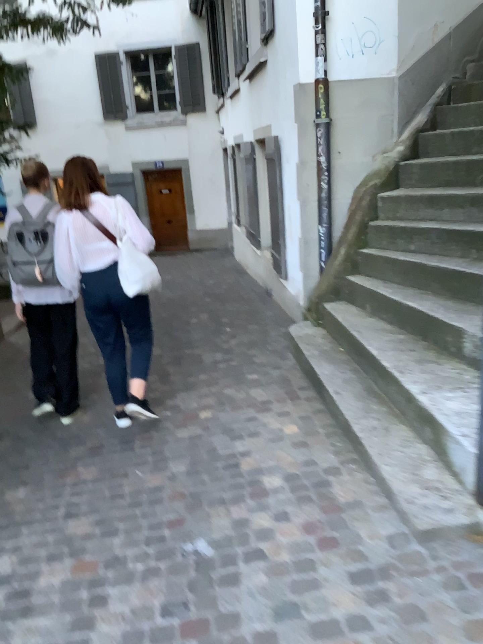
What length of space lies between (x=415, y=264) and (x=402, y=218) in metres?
0.54

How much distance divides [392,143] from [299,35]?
3.81ft

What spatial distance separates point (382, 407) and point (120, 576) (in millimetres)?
1601

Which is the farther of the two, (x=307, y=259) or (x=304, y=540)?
(x=307, y=259)

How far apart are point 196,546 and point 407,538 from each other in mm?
847

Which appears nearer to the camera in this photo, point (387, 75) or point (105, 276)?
point (105, 276)

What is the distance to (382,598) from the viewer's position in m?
1.83

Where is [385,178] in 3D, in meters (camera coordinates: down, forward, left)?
(-1.11, 4.39, -1.18)

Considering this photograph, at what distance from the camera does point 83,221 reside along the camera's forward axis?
312 centimetres

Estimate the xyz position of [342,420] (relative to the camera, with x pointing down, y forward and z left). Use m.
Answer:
(0.58, 3.00, -0.57)

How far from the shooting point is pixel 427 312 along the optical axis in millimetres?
3354

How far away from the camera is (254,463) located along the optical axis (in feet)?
9.37

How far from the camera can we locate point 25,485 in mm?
2934

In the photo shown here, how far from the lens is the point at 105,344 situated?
11.0 feet

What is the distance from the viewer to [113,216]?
3.12 metres

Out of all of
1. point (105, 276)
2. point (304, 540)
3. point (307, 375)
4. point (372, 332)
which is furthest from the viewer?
point (307, 375)

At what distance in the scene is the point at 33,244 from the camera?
3338 mm

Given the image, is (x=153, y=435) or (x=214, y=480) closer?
(x=214, y=480)

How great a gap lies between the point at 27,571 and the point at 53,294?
170cm

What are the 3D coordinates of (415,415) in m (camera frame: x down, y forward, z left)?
(0.50, 2.68, -0.87)

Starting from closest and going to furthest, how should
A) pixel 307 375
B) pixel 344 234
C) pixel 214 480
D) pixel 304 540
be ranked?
pixel 304 540
pixel 214 480
pixel 307 375
pixel 344 234

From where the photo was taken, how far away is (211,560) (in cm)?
213

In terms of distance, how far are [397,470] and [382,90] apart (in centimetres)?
331
